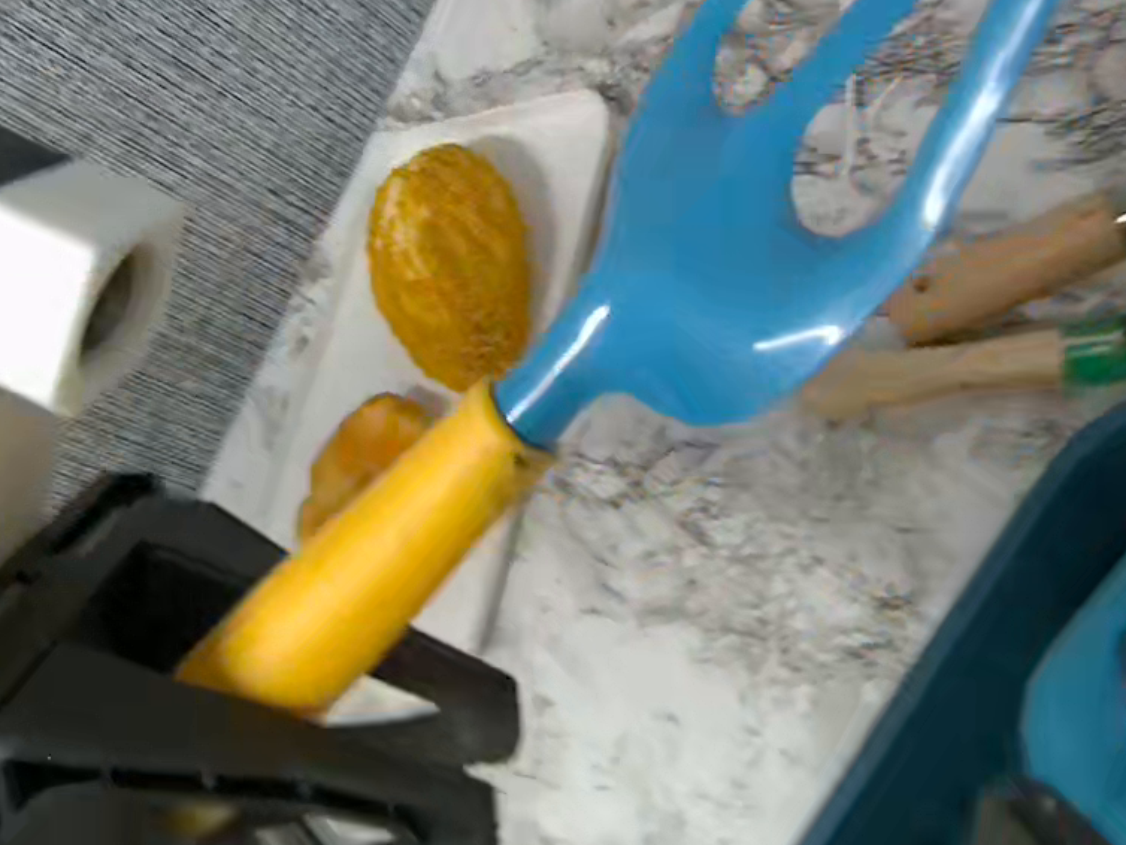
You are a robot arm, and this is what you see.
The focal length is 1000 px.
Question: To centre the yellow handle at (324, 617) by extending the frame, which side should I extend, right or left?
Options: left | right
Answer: left

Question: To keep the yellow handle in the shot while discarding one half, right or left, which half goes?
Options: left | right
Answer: right

